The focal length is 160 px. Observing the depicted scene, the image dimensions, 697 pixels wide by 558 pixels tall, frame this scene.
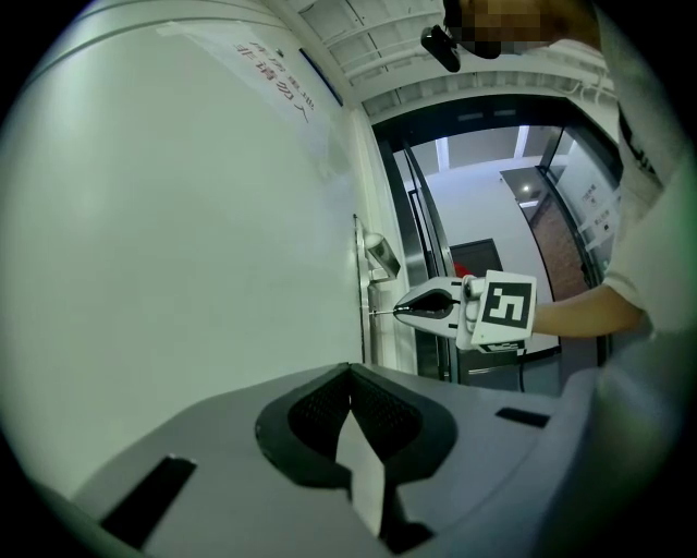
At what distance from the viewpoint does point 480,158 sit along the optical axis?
2.73 meters

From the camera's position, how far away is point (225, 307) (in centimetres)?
9.2

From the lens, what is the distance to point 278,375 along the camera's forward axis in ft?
0.37

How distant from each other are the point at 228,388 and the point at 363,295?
0.22 metres

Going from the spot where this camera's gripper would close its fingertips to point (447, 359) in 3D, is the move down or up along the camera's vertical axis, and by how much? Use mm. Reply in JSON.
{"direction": "down", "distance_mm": 246}

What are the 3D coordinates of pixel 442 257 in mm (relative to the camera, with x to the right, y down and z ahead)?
(387, -89, 606)

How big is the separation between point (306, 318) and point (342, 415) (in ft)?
0.30

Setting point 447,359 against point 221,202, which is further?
point 447,359

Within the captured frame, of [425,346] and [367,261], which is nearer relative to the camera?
[367,261]

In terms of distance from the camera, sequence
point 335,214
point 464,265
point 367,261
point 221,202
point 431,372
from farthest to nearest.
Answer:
point 464,265
point 431,372
point 367,261
point 335,214
point 221,202

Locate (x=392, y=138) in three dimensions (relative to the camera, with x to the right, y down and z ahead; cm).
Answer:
(34.8, -107.8, 100.4)

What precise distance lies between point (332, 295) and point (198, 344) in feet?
0.49

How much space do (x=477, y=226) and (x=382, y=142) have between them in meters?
2.93

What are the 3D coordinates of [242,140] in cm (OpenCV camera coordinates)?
(-9.8, -13.1, 11.0)

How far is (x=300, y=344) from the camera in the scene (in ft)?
0.47

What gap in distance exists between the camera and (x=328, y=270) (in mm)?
208

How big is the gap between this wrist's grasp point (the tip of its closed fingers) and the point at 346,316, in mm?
115

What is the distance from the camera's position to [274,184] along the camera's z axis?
0.15m

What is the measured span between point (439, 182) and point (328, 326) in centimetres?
439.3

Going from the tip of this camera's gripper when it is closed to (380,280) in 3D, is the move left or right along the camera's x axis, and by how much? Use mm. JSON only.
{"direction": "right", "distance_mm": 53}

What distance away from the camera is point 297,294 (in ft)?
0.50

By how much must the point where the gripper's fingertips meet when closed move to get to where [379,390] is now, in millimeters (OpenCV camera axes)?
(9, 3, -37)

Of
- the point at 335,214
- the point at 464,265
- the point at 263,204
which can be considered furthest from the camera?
the point at 464,265

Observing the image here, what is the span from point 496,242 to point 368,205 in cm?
349.0

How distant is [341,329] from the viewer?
207 mm

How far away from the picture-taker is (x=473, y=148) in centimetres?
259.4

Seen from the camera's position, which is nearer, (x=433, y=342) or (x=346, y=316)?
(x=346, y=316)
